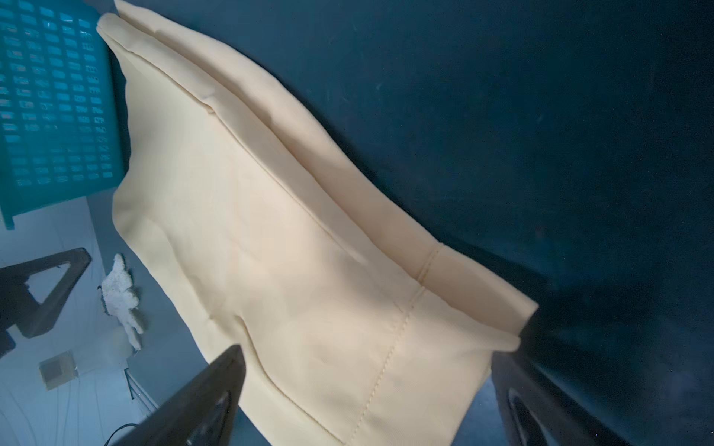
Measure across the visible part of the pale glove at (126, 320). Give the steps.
Physical size: about 14.9 cm
Edge pixels: (110, 271), (136, 350)
Size in pixels = sqrt((136 - 110)^2 + (350 - 271)^2) = 83 px
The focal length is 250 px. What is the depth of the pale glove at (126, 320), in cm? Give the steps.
Depth = focal length * physical size / size in pixels = 250 * 14.9 / 83 = 44.9 cm
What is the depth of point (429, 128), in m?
0.106
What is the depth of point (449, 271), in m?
0.109
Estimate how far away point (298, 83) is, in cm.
14.3
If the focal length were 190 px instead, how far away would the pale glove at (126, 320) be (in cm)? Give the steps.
Depth = focal length * physical size / size in pixels = 190 * 14.9 / 83 = 34.1 cm
